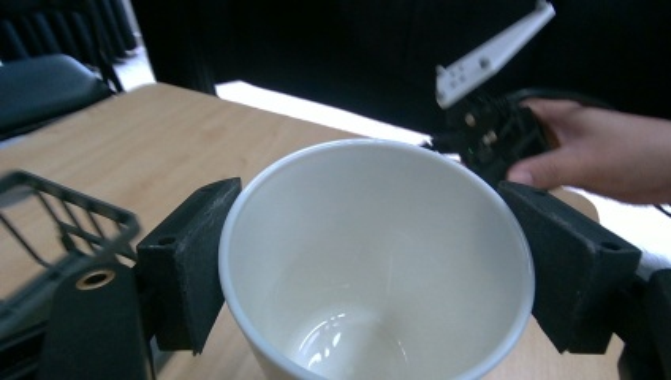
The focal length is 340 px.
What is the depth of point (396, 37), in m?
1.055
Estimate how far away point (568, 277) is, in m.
0.071
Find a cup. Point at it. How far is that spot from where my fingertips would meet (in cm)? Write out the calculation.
Where the fingertips would meet: at (364, 213), depth ≈ 11.4 cm
Cup: at (372, 262), depth ≈ 12.5 cm
Ahead = object depth - fingertip depth = 12.5 - 11.4 = 1.1 cm
Right of the fingertips ≈ 0.4 cm
Down from the fingertips ≈ 1.9 cm
Total distance = √(ahead² + right² + down²) = √(1.1² + 0.4² + 1.9²) = 2.2 cm
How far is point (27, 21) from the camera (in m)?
1.590
